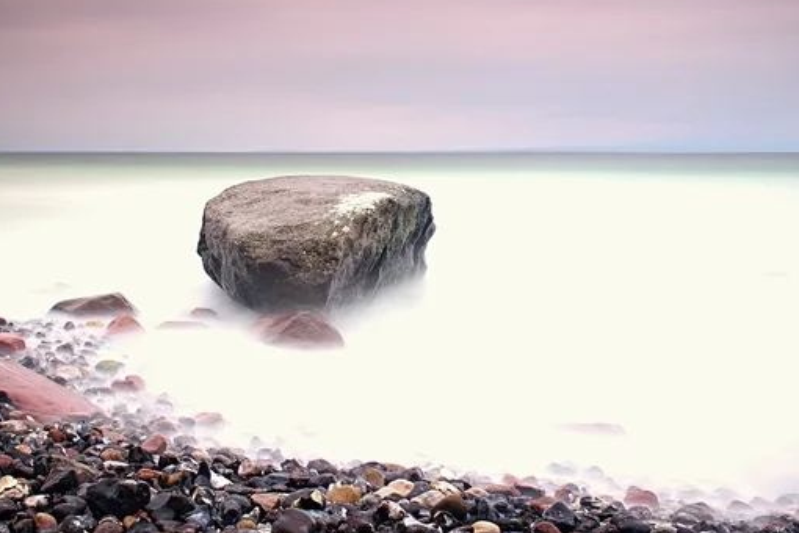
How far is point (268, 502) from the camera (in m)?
2.900
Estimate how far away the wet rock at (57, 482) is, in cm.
285.7
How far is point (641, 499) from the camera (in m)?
3.492
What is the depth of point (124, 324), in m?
6.008
